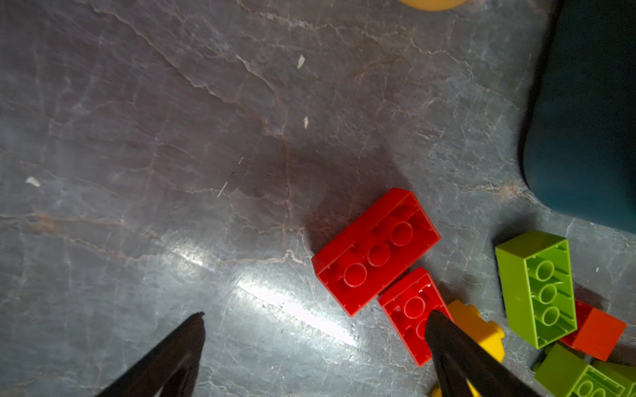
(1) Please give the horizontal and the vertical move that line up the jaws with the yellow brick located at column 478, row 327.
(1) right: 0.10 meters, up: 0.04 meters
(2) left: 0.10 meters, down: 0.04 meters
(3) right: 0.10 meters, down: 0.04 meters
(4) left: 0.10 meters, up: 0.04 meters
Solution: 3
